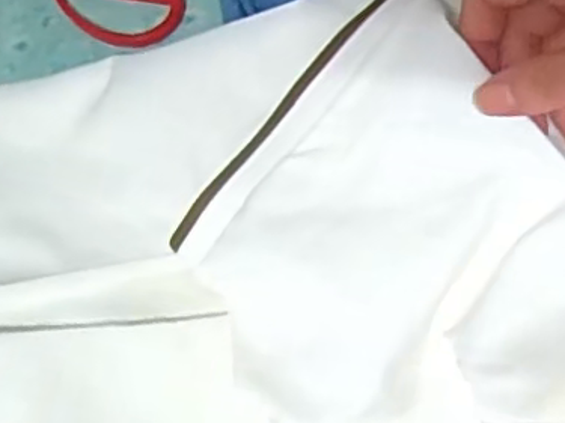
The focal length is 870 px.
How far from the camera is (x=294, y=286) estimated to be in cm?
37.1

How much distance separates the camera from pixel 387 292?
357 millimetres

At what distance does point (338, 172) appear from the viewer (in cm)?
36.4

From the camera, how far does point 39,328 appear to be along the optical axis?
0.427 m

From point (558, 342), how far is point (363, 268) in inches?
3.25

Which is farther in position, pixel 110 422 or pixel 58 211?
pixel 58 211

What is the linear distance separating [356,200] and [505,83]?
8.3 centimetres

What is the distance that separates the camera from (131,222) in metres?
0.444

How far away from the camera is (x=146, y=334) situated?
1.413 ft

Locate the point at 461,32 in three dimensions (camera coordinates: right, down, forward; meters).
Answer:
(0.069, -0.069, 0.330)

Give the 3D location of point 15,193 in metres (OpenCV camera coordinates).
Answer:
(-0.140, -0.010, 0.468)

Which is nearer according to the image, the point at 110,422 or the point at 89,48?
the point at 110,422

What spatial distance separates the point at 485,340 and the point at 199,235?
134 mm

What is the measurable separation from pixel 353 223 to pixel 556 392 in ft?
0.343

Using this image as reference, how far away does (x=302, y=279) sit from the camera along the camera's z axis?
37.0cm

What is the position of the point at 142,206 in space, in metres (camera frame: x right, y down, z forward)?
(-0.070, -0.002, 0.442)

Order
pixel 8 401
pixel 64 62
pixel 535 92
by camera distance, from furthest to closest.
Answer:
pixel 64 62 → pixel 8 401 → pixel 535 92

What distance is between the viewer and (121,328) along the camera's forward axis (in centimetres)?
43.0

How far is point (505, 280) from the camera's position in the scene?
344 mm

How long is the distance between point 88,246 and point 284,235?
0.126m

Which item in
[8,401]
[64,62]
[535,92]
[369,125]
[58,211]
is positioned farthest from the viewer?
[64,62]

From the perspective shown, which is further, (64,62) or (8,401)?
(64,62)

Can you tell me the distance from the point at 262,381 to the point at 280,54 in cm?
14.2
